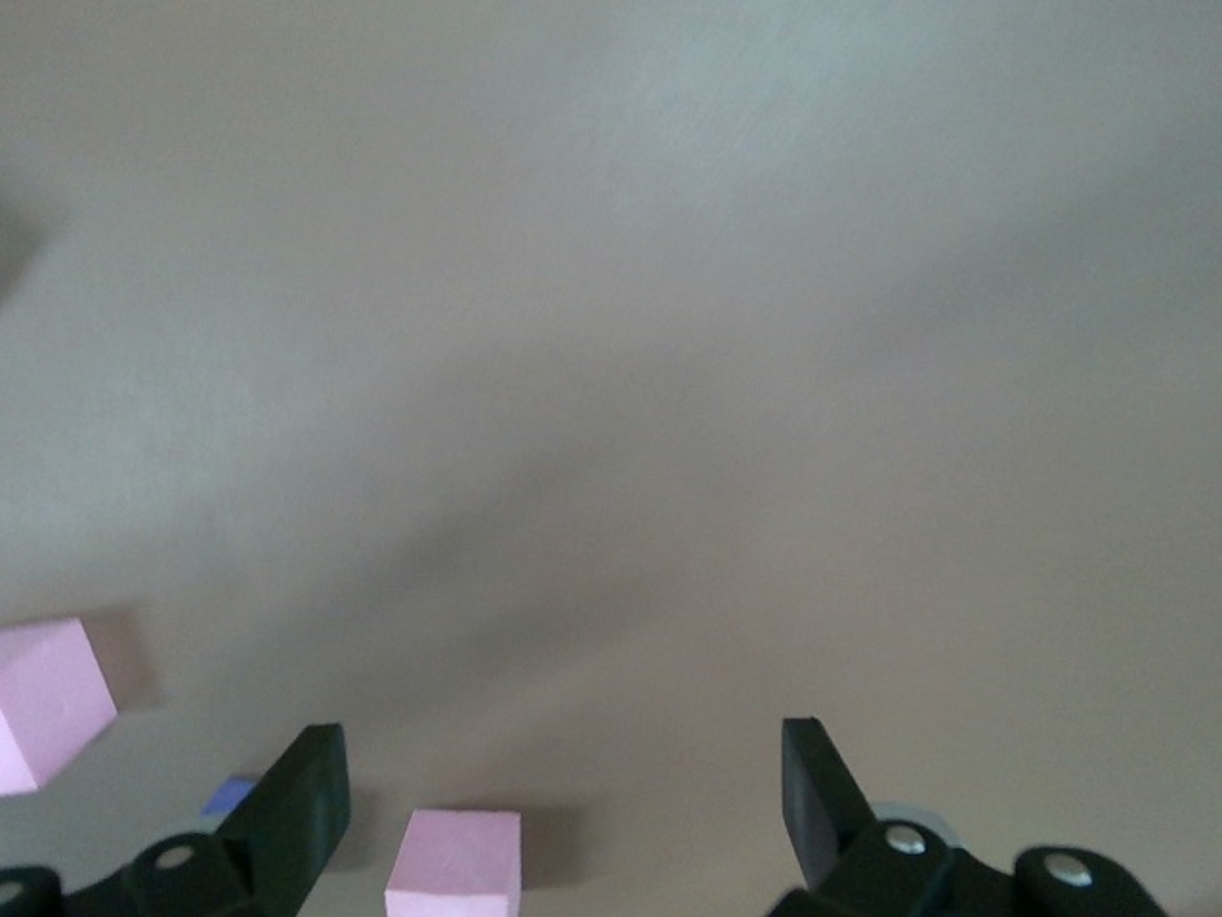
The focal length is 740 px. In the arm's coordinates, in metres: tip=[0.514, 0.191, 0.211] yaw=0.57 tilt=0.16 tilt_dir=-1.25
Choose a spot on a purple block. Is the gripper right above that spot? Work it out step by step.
Purple block: pixel (461, 858)
Where the gripper would land: (606, 464)
Gap right in the picture ≈ -0.081 m
Gap up in the picture ≈ -0.214 m
Picture right, in the arm's axes = (cos(yaw), sin(yaw)) = (cos(0.57), sin(0.57)) = (0.842, 0.540)
Picture up, in the arm's axes = (-sin(yaw), cos(yaw)) = (-0.540, 0.842)
Move = gap right × picture right + gap up × picture up = -0.081 × (0.842, 0.540) + (-0.214) × (-0.540, 0.842) = (0.047, -0.224) m
New position = tip + move = (0.514, 0.191) + (0.047, -0.224) = (0.561, -0.033) m
Distance to move = √(0.047² + (-0.224)²) = 0.229 m
Lined up (within 0.02 m)? 0.229 ≥ 0.02, so no
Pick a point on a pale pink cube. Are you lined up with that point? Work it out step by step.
Pale pink cube: pixel (58, 705)
Where the gripper would land: (606, 464)
Gap right in the picture ≈ -0.279 m
Gap up in the picture ≈ -0.115 m
Picture right, in the arm's axes = (cos(yaw), sin(yaw)) = (cos(0.57), sin(0.57)) = (0.842, 0.540)
Picture up, in the arm's axes = (-sin(yaw), cos(yaw)) = (-0.540, 0.842)
Move = gap right × picture right + gap up × picture up = -0.279 × (0.842, 0.540) + (-0.115) × (-0.540, 0.842) = (-0.173, -0.247) m
New position = tip + move = (0.514, 0.191) + (-0.173, -0.247) = (0.341, -0.056) m
Distance to move = √((-0.173)² + (-0.247)²) = 0.302 m
Lined up (within 0.02 m)? 0.302 ≥ 0.02, so no
